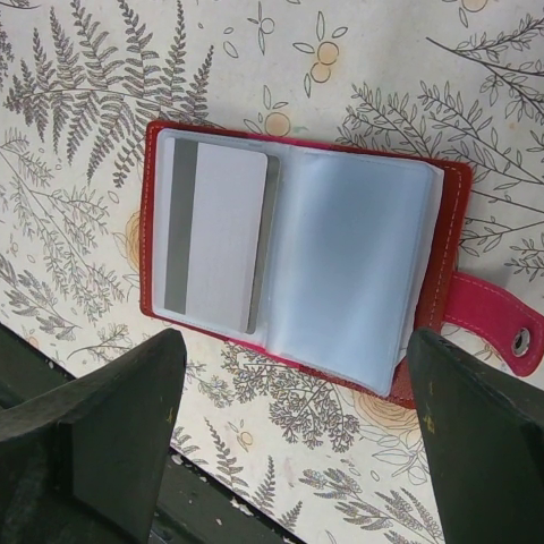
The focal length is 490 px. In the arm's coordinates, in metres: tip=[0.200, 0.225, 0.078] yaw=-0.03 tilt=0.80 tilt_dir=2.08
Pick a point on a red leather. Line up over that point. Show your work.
Red leather: at (485, 311)
Going straight down, the gripper lands at: (365, 295)
Gap right in the image ≈ 0.046 m
Gap up in the image ≈ -0.003 m
Image right, in the arm's axes = (cos(yaw), sin(yaw)) = (cos(-0.03), sin(-0.03)) = (1.000, -0.030)
Image up, in the arm's axes = (-sin(yaw), cos(yaw)) = (0.030, 1.000)
Move = gap right × image right + gap up × image up = 0.046 × (1.000, -0.030) + (-0.003) × (0.030, 1.000) = (0.046, -0.004) m
Target = tip + move = (0.200, 0.225) + (0.046, -0.004) = (0.246, 0.221) m
Distance to move = √(0.046² + (-0.004)²) = 0.046 m
Lined up already (within 0.02 m)? 0.046 ≥ 0.02, so no
